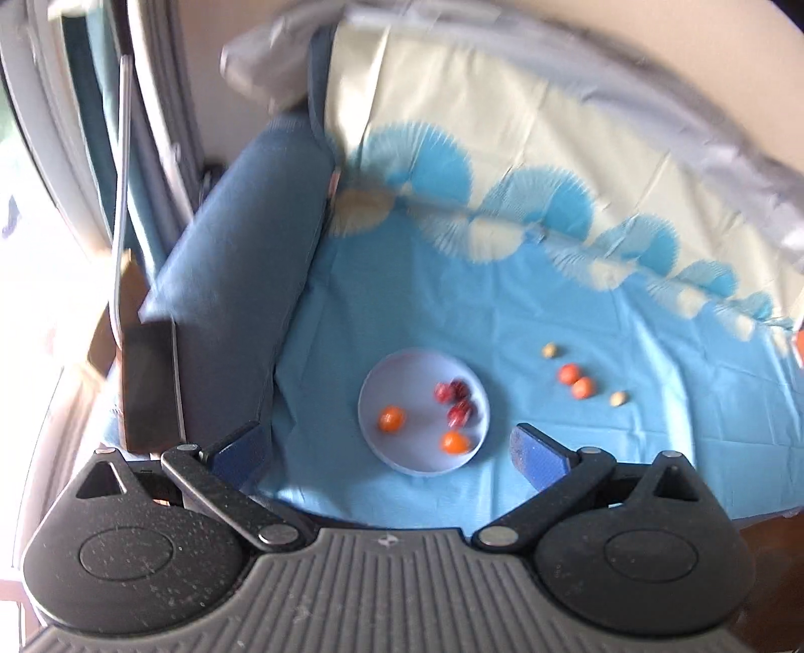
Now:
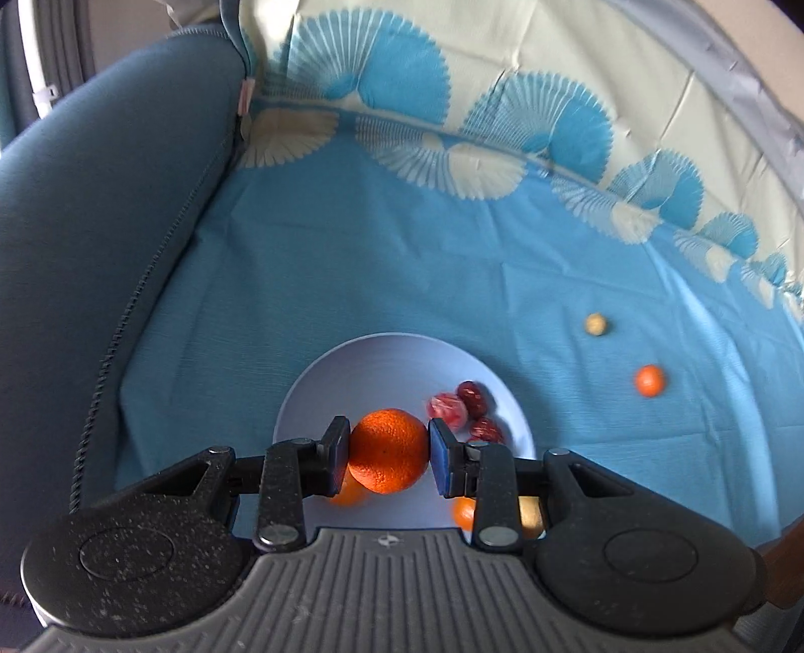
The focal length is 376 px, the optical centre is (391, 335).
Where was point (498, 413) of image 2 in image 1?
[472, 398]
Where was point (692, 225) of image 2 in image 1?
[669, 271]
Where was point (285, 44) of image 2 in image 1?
[359, 145]
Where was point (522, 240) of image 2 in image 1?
[511, 292]
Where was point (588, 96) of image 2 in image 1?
[575, 181]
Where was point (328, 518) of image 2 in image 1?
[381, 439]
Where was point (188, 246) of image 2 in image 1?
[305, 290]
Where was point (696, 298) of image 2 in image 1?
[651, 333]
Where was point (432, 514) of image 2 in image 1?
[431, 443]
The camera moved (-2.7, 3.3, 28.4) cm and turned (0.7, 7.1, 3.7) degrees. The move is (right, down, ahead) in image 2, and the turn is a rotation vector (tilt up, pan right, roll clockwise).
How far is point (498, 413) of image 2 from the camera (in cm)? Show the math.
In image 1: (472, 398)
Lens distortion: small
With the camera's turn undone = (472, 398) rotated by (-0.7, -7.1, -3.7) degrees = (428, 398)
Disparity in x = 428 - 498 = -70 px
Pixels from centre = 428 - 391 = 37 px
Depth = (focal length × move right - pixels from centre × move ahead) / disparity = (376 × (-2.7) - 37 × 28.4) / (-70) = (-1015.2 - 1050.8) / (-70) = -2066 / (-70) = 29.5 cm
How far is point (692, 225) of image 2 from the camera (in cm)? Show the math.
In image 1: (669, 271)
Lens distortion: too large to triangulate
Depth ≈ 58.6 cm
